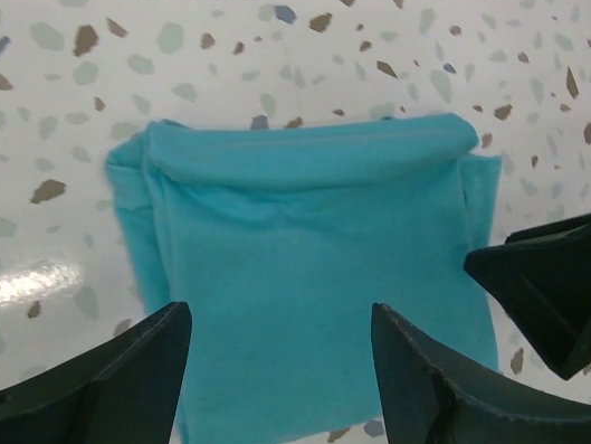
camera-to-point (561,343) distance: 7.6 inches
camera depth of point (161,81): 10.8 inches
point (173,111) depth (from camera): 10.8 inches
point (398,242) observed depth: 11.1 inches
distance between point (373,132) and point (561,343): 6.0 inches
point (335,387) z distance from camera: 10.4 inches
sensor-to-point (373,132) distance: 10.6 inches
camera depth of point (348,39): 12.3 inches
